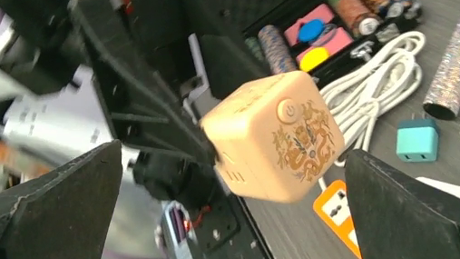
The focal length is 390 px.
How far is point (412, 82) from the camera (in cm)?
51.3
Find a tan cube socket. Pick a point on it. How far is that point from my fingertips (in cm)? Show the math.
Where the fingertips would meet: at (231, 152), depth ≈ 14.9 cm
Tan cube socket: at (270, 128), depth ≈ 19.6 cm
Forward = object depth - fingertip depth = 19.6 - 14.9 = 4.7 cm
Right of the fingertips ≈ 1.9 cm
Down from the fingertips ≈ -0.6 cm
Total distance = √(forward² + right² + down²) = √(4.7² + 1.9² + (-0.6)²) = 5.1 cm
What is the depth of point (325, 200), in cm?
47.0
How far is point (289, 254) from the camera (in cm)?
49.1
